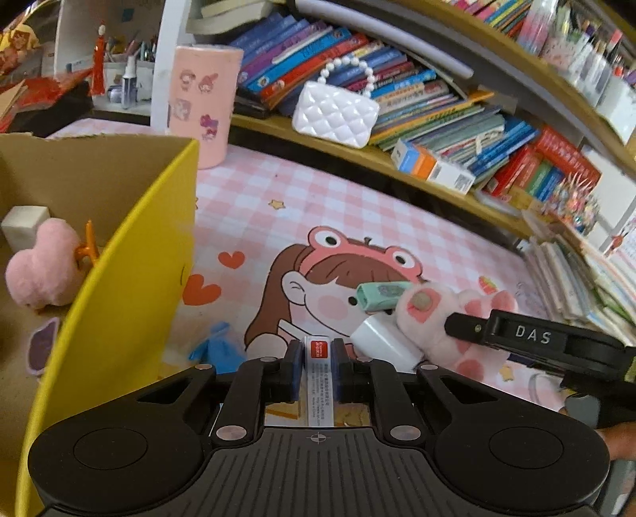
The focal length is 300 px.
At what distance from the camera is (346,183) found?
0.450 meters

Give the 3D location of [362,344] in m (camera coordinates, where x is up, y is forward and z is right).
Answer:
(-0.052, 0.216, 0.032)

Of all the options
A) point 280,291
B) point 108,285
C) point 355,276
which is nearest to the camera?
point 108,285

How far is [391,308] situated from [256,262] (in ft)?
0.446

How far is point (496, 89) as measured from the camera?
1.422 feet

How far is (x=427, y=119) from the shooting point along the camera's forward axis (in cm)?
44.6

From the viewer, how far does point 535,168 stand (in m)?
0.506

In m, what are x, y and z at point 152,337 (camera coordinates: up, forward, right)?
(-0.039, 0.157, -0.102)

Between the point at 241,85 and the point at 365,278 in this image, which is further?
the point at 241,85

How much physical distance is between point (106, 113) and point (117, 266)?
0.629 m

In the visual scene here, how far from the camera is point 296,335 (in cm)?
23.7

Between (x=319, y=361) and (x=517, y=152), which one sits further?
(x=517, y=152)

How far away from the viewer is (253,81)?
0.440 m

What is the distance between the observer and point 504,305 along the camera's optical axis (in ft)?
0.667

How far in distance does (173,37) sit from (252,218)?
348mm

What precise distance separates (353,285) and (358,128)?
278mm

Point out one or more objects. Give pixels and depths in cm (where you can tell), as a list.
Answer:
- blue scrap (217, 344): 18.2 cm
- small white eraser box (317, 348): 13.0 cm
- white block (24, 229)
- paw (433, 318): 21.8 cm
- white cylinder (382, 340): 20.9 cm
- yellow cardboard box (131, 278): 11.6 cm

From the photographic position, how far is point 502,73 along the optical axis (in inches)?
16.12
